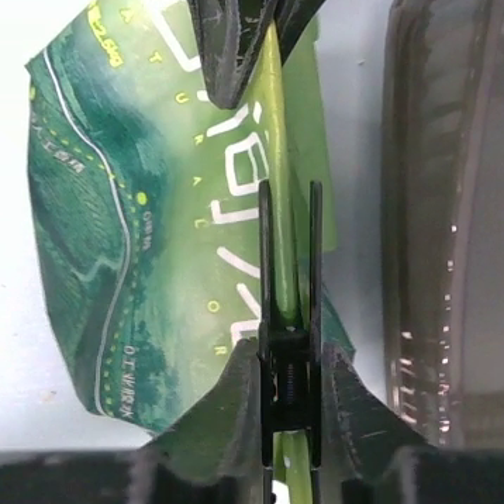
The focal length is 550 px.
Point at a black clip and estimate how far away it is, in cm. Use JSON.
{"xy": [287, 348], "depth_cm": 13.5}
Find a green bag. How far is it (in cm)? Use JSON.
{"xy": [147, 175], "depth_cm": 19.7}
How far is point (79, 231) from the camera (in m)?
0.22
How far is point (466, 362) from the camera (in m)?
0.37
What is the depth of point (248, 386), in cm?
11.0
